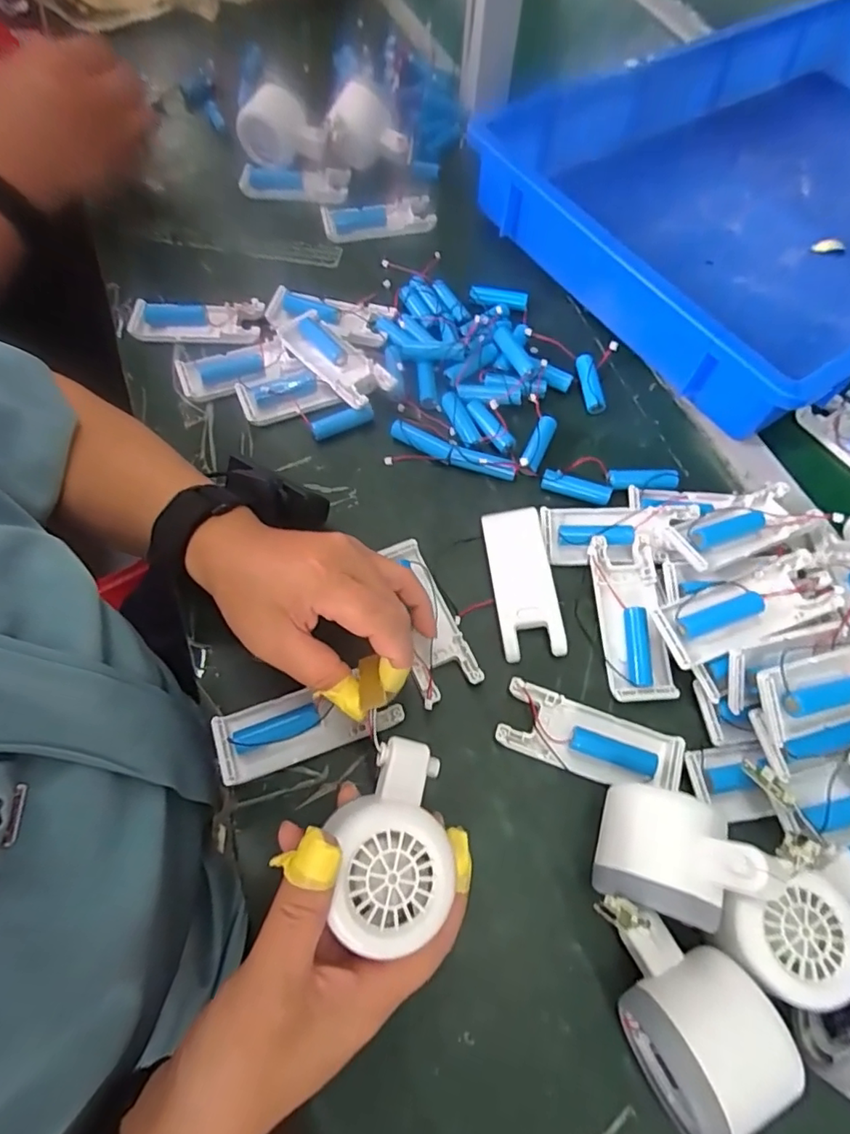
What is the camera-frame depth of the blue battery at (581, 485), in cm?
40.9
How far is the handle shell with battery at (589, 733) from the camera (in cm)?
33.1
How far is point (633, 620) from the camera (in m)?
0.349
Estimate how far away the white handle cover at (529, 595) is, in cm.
37.2
